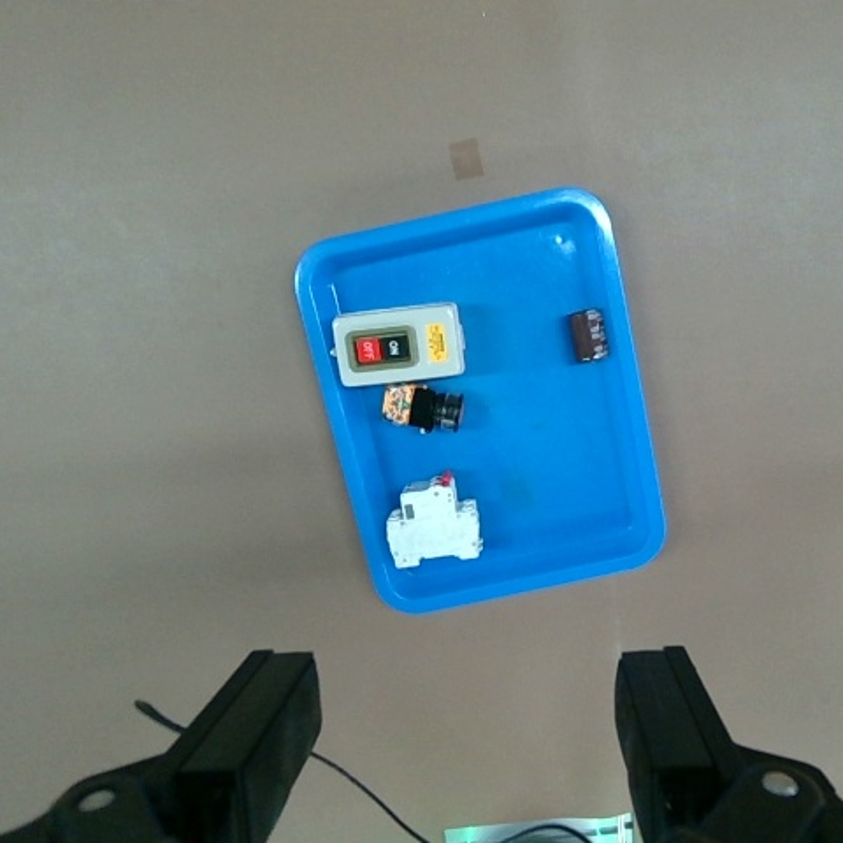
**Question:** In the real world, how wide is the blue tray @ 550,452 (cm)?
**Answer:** 26.1 cm.

